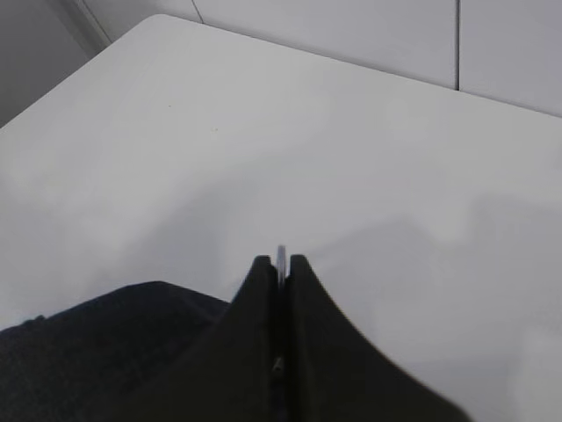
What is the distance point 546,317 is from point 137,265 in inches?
12.75

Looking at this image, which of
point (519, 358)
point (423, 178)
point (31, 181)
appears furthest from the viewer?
point (31, 181)

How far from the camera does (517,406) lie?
0.242 metres

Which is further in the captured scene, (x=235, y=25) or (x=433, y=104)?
(x=235, y=25)

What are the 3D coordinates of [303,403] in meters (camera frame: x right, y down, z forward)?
(0.003, 0.029, 0.061)

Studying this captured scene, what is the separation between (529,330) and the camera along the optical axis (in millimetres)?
266

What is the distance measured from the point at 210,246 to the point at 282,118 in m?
0.167

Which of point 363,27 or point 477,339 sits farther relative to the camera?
point 363,27

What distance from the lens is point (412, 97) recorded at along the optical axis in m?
0.430

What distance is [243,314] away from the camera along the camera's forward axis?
0.087m

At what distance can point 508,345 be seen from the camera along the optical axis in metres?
0.263

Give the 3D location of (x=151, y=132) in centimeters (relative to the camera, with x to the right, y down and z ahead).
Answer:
(-16.0, -7.6, 52.5)

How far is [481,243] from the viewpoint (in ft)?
1.025

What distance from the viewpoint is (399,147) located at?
1.292 feet

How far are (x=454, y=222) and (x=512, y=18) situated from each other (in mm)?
160

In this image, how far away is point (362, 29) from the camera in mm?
442

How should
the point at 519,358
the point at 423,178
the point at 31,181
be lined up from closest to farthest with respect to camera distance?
the point at 519,358
the point at 423,178
the point at 31,181

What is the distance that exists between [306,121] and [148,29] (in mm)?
408

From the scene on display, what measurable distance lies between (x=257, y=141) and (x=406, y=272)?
0.216 m

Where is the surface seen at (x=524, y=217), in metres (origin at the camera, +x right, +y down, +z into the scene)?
(0.175, 0.016, 0.315)

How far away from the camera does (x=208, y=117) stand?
20.05 inches

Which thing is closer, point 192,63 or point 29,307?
point 29,307

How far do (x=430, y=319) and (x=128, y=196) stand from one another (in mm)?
326
